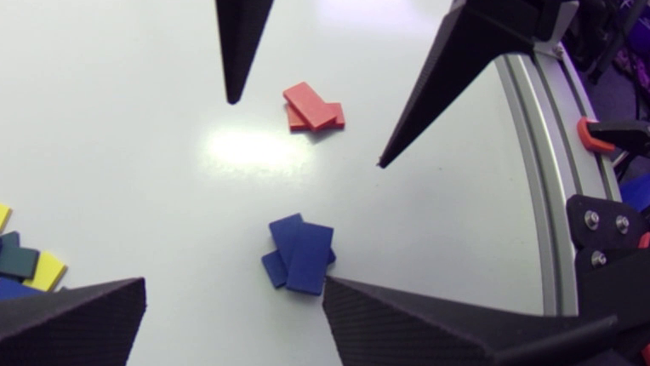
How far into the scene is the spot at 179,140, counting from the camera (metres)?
roughly 0.270 m
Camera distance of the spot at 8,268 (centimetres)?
roughly 19.0 cm
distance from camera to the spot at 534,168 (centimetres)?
roughly 28.4 cm
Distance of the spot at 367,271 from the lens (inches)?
roughly 9.4 in
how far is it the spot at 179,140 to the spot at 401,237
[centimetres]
roughly 17.3 cm
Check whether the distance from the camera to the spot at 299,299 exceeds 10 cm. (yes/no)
yes
